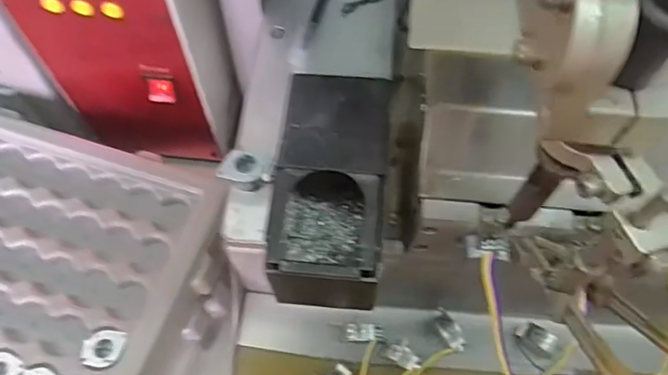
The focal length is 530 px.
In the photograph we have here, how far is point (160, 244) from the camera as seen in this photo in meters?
0.399

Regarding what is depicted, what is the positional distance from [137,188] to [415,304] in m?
0.238

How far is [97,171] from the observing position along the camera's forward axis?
429 mm

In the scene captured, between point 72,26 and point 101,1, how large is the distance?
0.138 ft

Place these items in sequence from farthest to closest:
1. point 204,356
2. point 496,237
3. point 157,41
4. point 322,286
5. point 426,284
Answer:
1. point 204,356
2. point 426,284
3. point 157,41
4. point 322,286
5. point 496,237

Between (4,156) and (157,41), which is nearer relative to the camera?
(157,41)

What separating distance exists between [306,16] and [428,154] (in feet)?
0.601

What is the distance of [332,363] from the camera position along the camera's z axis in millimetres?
375

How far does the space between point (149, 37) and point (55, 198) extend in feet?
0.506

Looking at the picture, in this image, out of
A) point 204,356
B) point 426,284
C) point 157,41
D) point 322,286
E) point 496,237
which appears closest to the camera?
point 496,237

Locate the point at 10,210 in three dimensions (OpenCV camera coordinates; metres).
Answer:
(-0.258, 0.018, 0.421)

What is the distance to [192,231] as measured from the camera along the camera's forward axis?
389 mm

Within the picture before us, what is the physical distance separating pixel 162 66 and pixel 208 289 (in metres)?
0.172

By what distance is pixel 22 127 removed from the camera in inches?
17.21

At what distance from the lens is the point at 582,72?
12.3 cm

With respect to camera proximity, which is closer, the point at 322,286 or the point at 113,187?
the point at 322,286

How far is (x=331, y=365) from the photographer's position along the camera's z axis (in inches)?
14.76

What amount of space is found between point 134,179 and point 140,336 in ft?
0.428

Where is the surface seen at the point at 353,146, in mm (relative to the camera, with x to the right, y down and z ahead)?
(10, -21, 265)

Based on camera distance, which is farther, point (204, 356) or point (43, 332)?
point (204, 356)

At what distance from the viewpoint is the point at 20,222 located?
1.372ft

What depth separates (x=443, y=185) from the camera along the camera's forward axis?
26.2 centimetres

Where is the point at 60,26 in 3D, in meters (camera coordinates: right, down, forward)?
(-0.188, -0.111, 0.363)
